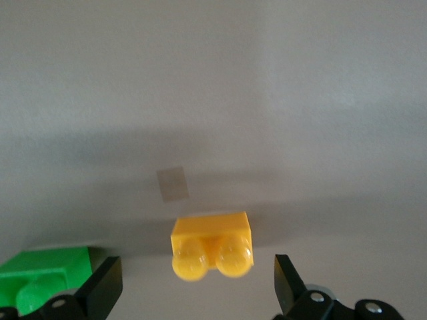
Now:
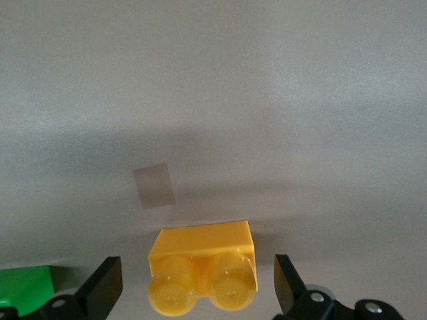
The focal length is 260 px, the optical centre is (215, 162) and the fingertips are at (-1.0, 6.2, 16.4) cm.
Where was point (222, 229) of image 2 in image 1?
[225, 218]
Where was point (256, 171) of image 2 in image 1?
[253, 169]
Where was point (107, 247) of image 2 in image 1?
[135, 231]
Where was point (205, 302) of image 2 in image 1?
[215, 271]
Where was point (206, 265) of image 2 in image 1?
[214, 244]
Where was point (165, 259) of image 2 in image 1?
[183, 239]
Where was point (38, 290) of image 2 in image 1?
[80, 266]
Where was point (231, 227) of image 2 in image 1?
[232, 216]
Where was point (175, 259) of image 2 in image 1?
[191, 239]
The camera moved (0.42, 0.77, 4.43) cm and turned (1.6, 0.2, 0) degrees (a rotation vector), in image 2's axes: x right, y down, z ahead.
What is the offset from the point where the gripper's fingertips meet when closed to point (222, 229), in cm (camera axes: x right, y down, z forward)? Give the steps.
Same point in image 1: (225, 218)
Lens distortion: small
Corrected for the turn = (225, 218) rotated by (-1.6, -0.2, 0) degrees = (224, 226)
Shift in y = 226 − 229 = -3 px, too small to triangulate
Depth by eye ≈ 17.7 cm
Right of the camera = (x − centre x) × depth ÷ focal length = (222 − 215) × 17.7 ÷ 260 = 0.5 cm
Down from the camera = (y − centre y) × depth ÷ focal length = (229 − 162) × 17.7 ÷ 260 = 4.6 cm
Offset = (right, down, depth) − fingertips = (0.5, 4.6, 17.7) − (-1.0, 6.2, 16.4) = (1.5, -1.6, 1.3) cm
Between the fingers? maybe
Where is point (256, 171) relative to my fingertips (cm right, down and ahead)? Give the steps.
Same point in image 1: (253, 169)
Lens distortion: small
Corrected for the turn = (253, 169) rotated by (-1.6, -0.2, 0) degrees = (252, 176)
Shift in y = 176 − 171 = 5 px, too small to triangulate
Depth by eye ≈ 18.1 cm
Right of the camera = (x − centre x) × depth ÷ focal length = (256 − 215) × 18.1 ÷ 260 = 2.9 cm
Down from the camera = (y − centre y) × depth ÷ focal length = (171 − 162) × 18.1 ÷ 260 = 0.6 cm
Offset = (right, down, depth) − fingertips = (2.9, 0.6, 18.1) − (-1.0, 6.2, 16.4) = (3.9, -5.6, 1.7) cm
Between the fingers? no
